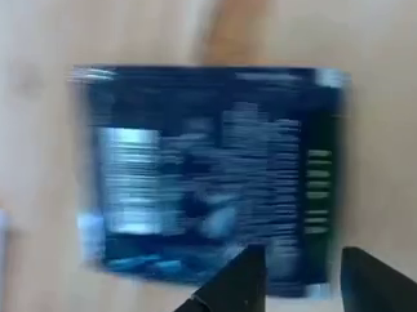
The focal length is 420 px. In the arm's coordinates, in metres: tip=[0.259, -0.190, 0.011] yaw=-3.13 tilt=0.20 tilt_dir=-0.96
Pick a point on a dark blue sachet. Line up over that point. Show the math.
Dark blue sachet: at (209, 172)
Going straight down, the gripper lands at: (311, 250)
Error right in the picture: about -0.031 m
Error up in the picture: about 0.023 m
Picture right, in the arm's axes = (cos(yaw), sin(yaw)) = (cos(-3.13), sin(-3.13)) = (-1.000, -0.012)
Picture up, in the arm's axes = (-sin(yaw), cos(yaw)) = (0.012, -1.000)
Move = error right * picture right + error up * picture up = -0.031 * (-1.000, -0.012) + 0.023 * (0.012, -1.000) = (0.031, -0.023) m
Goal = tip + move = (0.259, -0.190) + (0.031, -0.023) = (0.290, -0.213) m
Distance to move = sqrt(0.031^2 + (-0.023)^2) = 0.039 m
Lined up already (within 0.02 m)? 0.039 >= 0.02, so no
